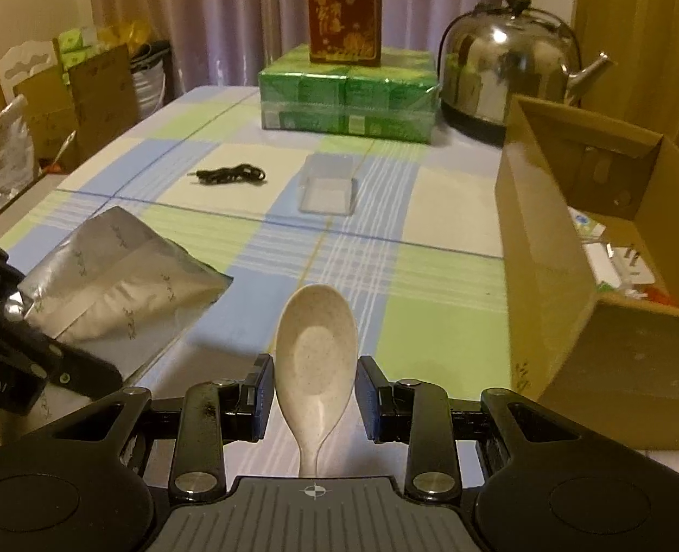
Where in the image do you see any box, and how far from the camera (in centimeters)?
(560,246), 21 cm
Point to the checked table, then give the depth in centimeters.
(424,273), 36 cm
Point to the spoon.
(316,354)
